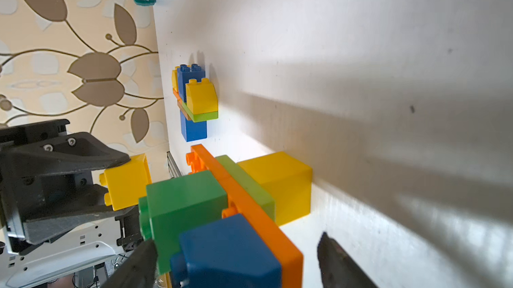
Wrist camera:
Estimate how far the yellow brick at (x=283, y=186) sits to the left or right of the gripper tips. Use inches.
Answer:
1.1 inches right
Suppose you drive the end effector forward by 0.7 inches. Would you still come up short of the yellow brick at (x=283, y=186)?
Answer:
yes
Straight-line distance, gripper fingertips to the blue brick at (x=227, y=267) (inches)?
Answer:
0.8 inches
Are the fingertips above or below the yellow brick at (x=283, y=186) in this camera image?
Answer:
below
